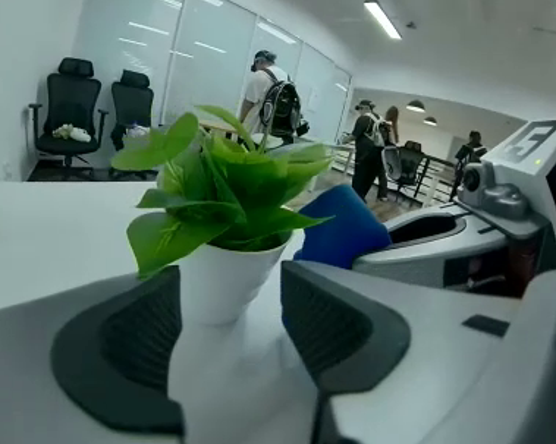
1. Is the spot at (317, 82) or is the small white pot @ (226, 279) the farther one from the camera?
the spot at (317, 82)
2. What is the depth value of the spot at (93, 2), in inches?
35.6 in
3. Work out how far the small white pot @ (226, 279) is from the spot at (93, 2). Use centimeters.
265.4 cm
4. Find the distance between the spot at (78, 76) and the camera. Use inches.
46.4 in
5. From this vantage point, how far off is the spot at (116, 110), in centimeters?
152.1 cm
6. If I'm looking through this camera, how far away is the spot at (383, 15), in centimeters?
222.6 cm
